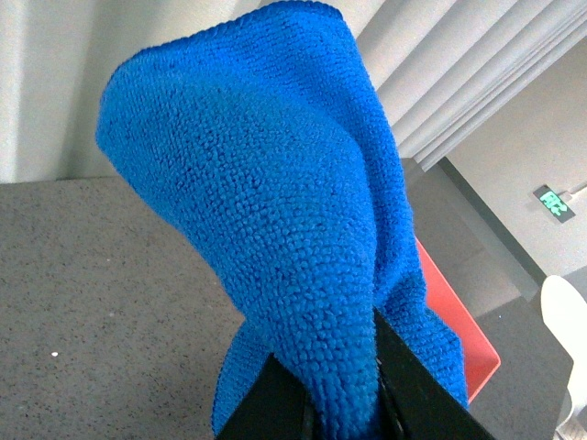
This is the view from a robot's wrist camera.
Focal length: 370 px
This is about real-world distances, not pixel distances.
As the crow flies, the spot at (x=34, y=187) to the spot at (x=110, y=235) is 10.1 cm.
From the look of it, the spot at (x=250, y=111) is 9.8 cm from the camera.
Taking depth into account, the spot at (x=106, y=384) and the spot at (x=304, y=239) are 34.0 cm apart.
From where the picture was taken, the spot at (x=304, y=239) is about 7.3 cm away.
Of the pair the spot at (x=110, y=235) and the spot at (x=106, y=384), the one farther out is the spot at (x=110, y=235).
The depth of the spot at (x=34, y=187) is 42.0 cm.
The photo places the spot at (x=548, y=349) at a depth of 82.9 cm.
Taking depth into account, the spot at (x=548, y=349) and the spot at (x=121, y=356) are 90.2 cm apart.
